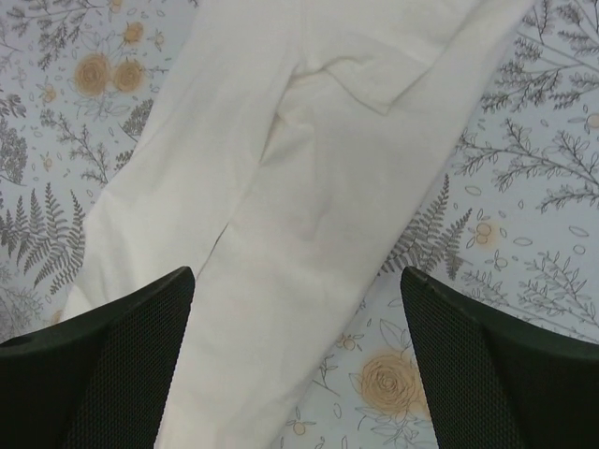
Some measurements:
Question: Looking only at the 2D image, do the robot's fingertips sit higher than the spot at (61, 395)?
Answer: yes

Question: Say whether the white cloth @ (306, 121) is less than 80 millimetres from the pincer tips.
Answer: no

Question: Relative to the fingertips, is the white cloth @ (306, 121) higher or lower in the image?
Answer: higher

